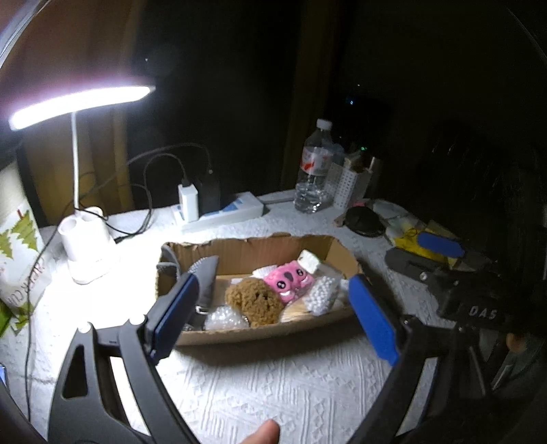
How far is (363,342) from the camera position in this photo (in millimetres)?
243

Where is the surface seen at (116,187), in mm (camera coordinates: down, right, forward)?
(-86, -407, 433)

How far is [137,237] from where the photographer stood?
335mm

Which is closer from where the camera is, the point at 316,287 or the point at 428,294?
the point at 316,287

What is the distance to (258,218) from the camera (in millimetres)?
457

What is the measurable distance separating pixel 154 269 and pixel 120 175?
1.009 ft

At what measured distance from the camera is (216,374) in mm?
184

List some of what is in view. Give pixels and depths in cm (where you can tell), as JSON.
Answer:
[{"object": "water bottle", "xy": [315, 170]}, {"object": "lit desk lamp", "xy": [79, 102]}, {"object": "pink plush", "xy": [287, 278], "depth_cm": 27.4}, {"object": "shallow cardboard box", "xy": [259, 249], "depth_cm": 30.1}, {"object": "brown fuzzy toy", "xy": [254, 301], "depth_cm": 22.5}]

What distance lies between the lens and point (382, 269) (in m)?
0.378

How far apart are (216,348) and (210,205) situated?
10.21 inches

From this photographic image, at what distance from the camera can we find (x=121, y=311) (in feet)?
0.695

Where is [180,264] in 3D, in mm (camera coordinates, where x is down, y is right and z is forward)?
(62, -128, 271)

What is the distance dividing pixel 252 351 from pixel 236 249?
141 millimetres

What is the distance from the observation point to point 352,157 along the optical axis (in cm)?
48.3

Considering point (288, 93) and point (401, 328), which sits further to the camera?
point (288, 93)

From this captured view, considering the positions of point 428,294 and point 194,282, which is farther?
point 428,294

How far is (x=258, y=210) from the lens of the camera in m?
0.453

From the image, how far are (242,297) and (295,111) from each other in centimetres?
94.0
